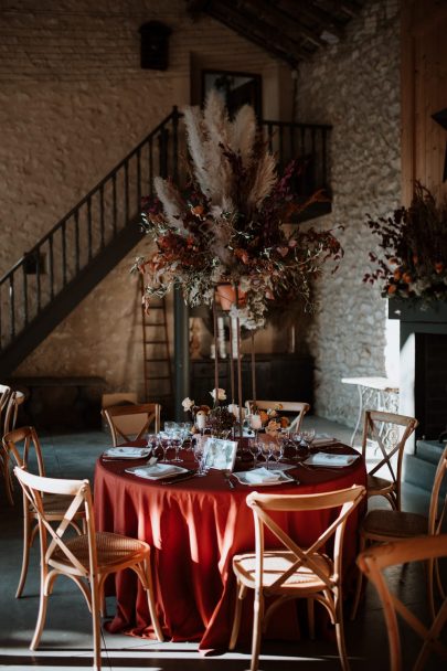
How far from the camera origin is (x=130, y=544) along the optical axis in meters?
2.98

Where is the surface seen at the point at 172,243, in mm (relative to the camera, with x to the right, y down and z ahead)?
(-257, -466, 3350)

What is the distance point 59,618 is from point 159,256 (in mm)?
1872

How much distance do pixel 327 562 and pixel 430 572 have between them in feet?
1.88

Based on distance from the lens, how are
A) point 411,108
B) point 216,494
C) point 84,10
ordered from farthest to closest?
point 84,10, point 411,108, point 216,494

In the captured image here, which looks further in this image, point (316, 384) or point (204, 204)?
point (316, 384)

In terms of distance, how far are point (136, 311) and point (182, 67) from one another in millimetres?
3632

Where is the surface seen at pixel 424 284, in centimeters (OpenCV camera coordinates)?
(156, -40, 515)

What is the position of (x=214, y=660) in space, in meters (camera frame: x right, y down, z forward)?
(-0.04, 1.39, 2.84)

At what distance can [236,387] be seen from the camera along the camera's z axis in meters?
8.95

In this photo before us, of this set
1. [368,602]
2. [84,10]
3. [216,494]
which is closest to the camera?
[216,494]

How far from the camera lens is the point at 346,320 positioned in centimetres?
867

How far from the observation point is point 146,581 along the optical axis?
2.97 m

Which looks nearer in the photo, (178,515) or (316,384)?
(178,515)

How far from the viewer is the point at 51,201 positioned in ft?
30.4

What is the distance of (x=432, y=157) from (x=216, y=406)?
342 cm

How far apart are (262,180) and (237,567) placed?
1810 millimetres

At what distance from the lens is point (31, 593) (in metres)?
3.57

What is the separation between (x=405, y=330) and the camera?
19.2ft

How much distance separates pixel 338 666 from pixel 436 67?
492cm

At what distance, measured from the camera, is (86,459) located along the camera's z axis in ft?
22.1

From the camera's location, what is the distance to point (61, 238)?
30.3ft

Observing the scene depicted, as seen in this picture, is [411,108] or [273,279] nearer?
[273,279]
